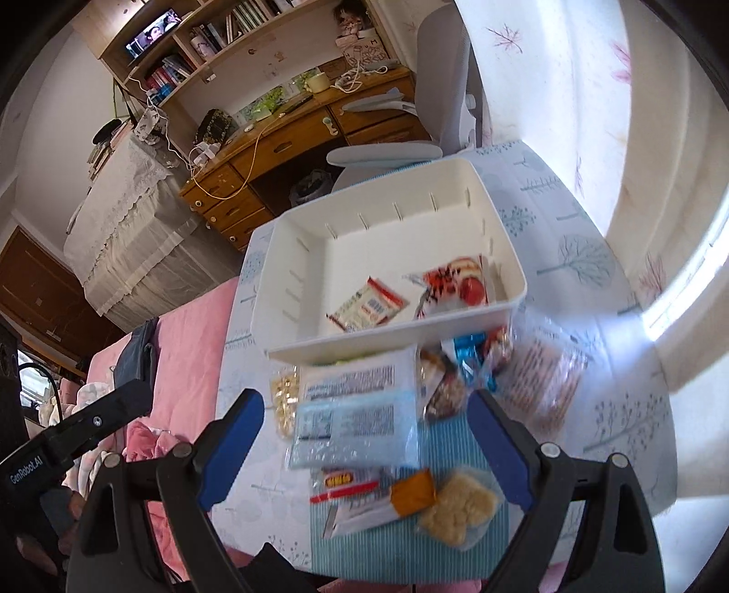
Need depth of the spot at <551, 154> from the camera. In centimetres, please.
~36.6cm

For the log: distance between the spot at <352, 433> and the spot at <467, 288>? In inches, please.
~7.4in

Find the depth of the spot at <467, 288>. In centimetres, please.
~27.7cm

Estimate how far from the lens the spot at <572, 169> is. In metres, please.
~0.316m

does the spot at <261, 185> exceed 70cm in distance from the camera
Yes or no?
yes

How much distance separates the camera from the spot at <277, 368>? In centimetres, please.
~40.1cm

